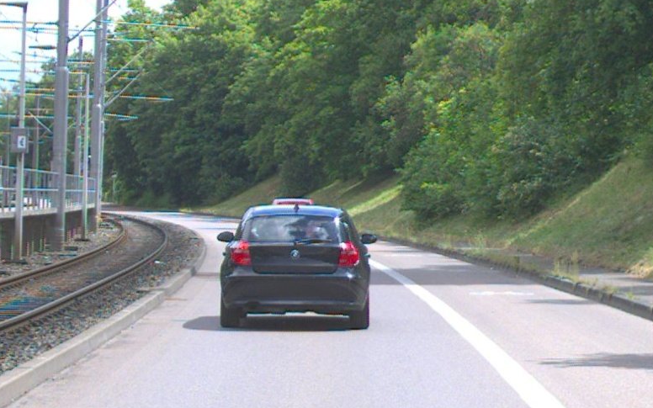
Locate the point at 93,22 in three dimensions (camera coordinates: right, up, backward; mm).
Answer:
(-6048, 4685, -75217)

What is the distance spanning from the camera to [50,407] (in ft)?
66.6

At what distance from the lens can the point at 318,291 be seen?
32.0 metres

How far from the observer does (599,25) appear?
56141mm

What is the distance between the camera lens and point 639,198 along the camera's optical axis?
6866cm

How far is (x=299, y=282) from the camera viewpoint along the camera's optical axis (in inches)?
1258

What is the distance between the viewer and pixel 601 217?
7126 centimetres

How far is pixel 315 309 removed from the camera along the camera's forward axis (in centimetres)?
3226

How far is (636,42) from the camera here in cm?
5811

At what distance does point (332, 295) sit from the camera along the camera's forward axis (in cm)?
3172
